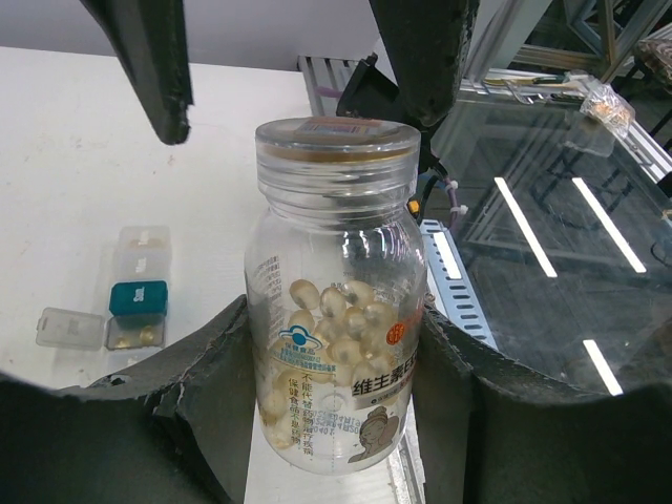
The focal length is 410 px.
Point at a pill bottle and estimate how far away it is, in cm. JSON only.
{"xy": [337, 268], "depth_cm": 9.4}
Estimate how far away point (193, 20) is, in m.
0.561
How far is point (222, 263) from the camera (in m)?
0.372
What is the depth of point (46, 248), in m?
0.347
